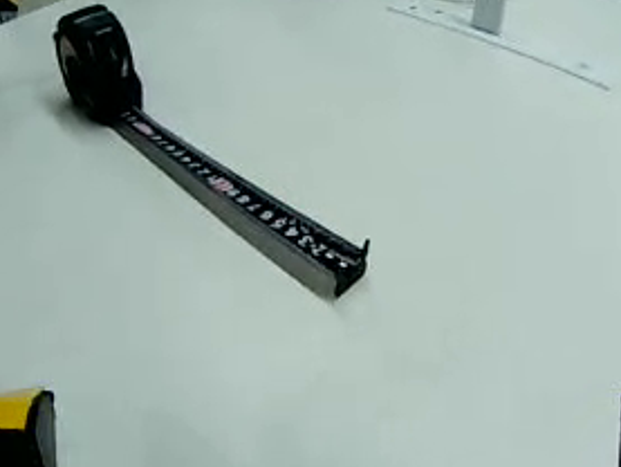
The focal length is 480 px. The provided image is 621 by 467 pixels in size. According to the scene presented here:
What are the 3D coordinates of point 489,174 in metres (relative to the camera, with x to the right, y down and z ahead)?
(0.126, -0.040, 0.317)

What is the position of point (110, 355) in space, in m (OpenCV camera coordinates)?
(-0.096, 0.061, 0.211)

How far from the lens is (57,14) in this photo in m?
0.573

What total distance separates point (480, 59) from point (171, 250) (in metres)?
0.381

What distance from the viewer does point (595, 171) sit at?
12.73 inches

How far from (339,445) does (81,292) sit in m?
0.154

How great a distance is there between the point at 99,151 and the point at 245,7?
33.5 cm

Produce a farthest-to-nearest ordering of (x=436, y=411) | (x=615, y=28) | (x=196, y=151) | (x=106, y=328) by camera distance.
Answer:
(x=615, y=28), (x=196, y=151), (x=106, y=328), (x=436, y=411)

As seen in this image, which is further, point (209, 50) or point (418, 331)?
point (209, 50)

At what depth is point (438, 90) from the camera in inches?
15.95

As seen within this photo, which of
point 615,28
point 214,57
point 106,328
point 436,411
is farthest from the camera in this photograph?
point 615,28

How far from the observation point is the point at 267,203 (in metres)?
0.274

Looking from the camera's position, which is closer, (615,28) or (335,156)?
(335,156)

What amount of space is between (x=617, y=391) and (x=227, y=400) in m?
0.188

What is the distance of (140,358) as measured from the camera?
21.2cm

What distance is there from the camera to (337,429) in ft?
0.625

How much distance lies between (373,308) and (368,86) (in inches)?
9.37

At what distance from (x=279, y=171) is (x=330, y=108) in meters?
0.094

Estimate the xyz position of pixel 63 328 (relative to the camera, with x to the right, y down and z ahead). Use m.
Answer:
(-0.126, 0.052, 0.219)

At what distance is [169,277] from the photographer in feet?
0.813

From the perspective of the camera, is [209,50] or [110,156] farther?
[209,50]

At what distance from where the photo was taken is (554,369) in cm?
20.7

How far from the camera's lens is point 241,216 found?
27.0 centimetres
